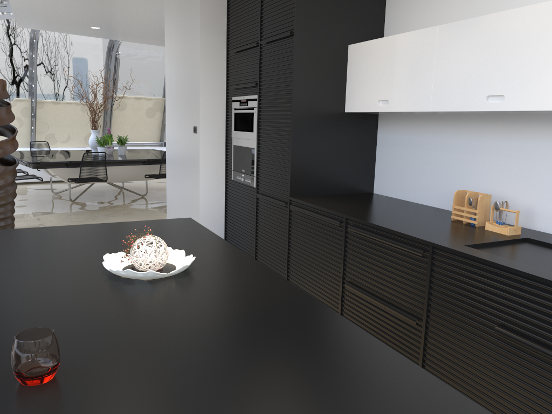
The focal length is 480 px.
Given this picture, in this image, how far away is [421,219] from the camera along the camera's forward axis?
297 centimetres

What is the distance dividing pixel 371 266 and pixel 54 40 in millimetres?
9256

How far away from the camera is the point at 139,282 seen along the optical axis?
5.52 feet

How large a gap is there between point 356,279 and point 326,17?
6.50 feet

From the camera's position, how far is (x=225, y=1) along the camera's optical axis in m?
4.67

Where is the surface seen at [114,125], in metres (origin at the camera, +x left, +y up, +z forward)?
(3.80, 1.90, 11.20)

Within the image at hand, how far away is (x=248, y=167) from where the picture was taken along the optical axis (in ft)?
14.5

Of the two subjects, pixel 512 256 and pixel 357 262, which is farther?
pixel 357 262

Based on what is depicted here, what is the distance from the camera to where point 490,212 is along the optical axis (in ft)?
9.99

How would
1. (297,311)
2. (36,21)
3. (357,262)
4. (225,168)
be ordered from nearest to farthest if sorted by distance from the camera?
(297,311), (357,262), (225,168), (36,21)

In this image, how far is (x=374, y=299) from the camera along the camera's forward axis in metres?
2.82

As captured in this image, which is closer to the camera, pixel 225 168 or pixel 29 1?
pixel 225 168

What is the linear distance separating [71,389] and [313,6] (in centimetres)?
322

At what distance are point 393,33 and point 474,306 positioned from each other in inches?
94.5

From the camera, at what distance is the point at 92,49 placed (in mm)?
10211

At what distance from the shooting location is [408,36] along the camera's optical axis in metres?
3.14

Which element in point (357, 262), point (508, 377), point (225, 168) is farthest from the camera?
point (225, 168)

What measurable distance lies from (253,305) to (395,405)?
61 cm

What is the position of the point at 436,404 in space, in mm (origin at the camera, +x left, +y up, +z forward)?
(-335, -413, 999)

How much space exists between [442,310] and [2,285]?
75.8 inches

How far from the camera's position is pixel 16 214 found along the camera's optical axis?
693 cm

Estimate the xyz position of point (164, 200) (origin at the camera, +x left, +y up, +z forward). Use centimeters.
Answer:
(199, 12, 849)

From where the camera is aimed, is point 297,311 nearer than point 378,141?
Yes
